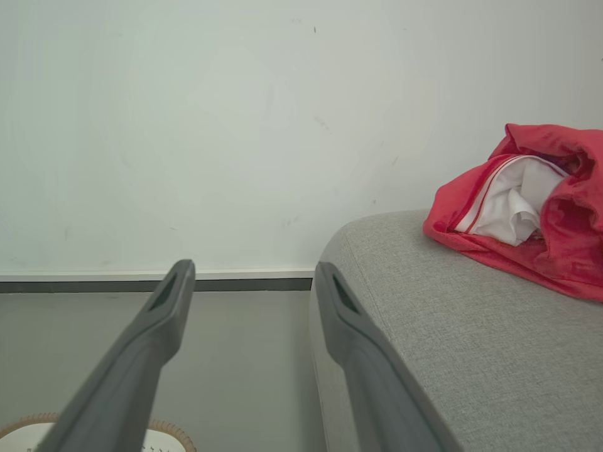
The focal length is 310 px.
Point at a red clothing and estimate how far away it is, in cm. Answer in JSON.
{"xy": [593, 256], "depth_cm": 24.2}
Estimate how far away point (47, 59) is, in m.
0.578
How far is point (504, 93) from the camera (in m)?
0.570
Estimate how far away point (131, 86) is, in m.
0.599
